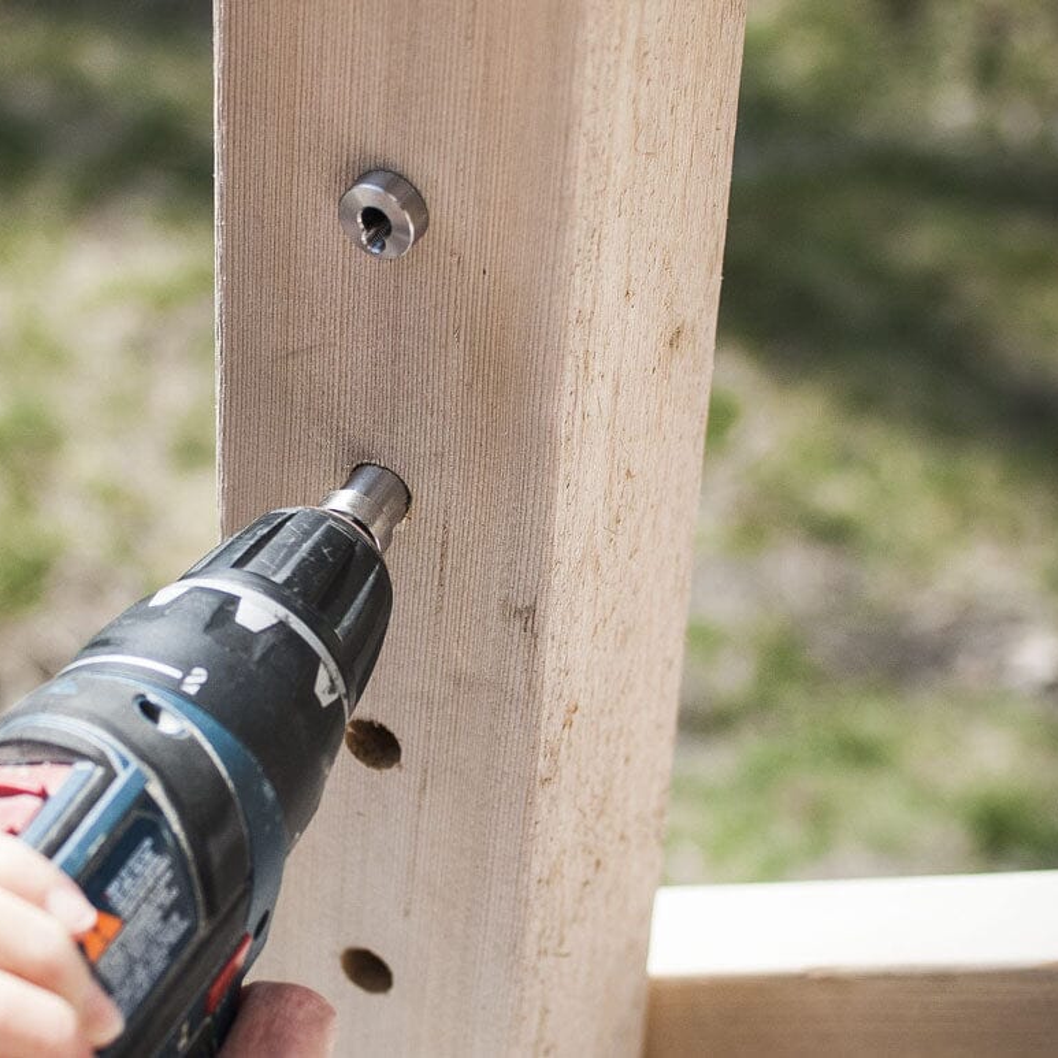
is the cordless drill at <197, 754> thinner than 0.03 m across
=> no
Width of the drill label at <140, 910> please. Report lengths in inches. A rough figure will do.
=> That'd be about 1 in.
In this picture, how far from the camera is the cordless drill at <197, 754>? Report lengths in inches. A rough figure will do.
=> Its depth is about 22 in.
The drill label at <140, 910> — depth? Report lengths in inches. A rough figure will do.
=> Its depth is about 21 in.
